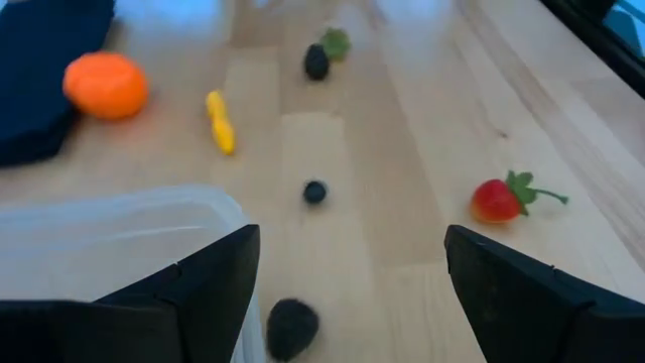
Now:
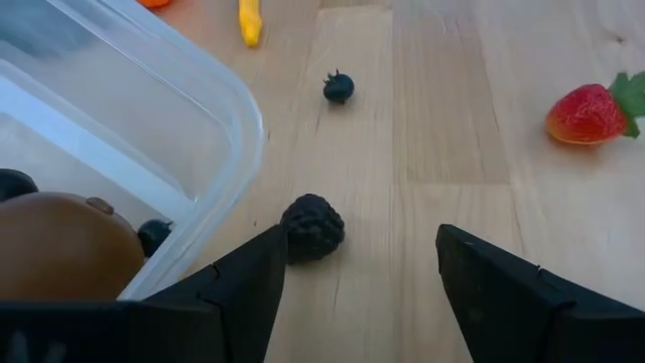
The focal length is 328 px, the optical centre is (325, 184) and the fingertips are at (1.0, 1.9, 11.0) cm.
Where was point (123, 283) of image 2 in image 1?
out of view
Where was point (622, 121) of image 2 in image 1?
[518, 206]
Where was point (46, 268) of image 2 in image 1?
out of view
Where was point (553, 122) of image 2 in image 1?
[476, 208]
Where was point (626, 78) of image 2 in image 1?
[514, 175]
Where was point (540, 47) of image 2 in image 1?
[455, 144]
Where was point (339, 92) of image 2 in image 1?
[318, 196]
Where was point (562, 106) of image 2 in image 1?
[479, 196]
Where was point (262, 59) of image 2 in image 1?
[240, 165]
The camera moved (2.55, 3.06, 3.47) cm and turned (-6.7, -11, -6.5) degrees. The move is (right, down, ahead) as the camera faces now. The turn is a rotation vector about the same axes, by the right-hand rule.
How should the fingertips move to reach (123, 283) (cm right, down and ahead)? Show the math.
Same point in image 1: out of view, so can't triangulate
Estimated depth ~ 10.6 cm
Right of the camera = (x - centre x) * depth / focal length = (123 - 325) * 10.6 / 328 = -6.5 cm
Down from the camera = (y - centre y) * depth / focal length = (283 - 184) * 10.6 / 328 = 3.2 cm
Offset = (right, down, depth) - fingertips = (-6.5, 3.2, 10.6) - (1.0, 1.9, 11.0) = (-7.5, 1.3, -0.4) cm
Between the fingers? no
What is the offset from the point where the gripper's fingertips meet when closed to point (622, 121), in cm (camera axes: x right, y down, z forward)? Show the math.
Same point in image 1: (518, 206)
Lens distortion: small
Without the rotation = (518, 206) rotated by (6.7, 11, 6.5) degrees = (611, 197)
Parallax in y = 197 - 121 = 76 px
Pixels from centre = 197 - 184 = 13 px
Depth = (focal length * move down - pixels from centre * move ahead) / parallax = (328 * 3.06 - 13 * 3.47) / 76 = (1003.68 - 45.11) / 76 = 958.57 / 76 = 12.6 cm
Right of the camera ~ 11.6 cm
Down from the camera ~ -2.5 cm
Offset = (right, down, depth) - fingertips = (11.6, -2.5, 12.6) - (1.0, 1.9, 11.0) = (10.6, -4.4, 1.6) cm
Between the fingers? no
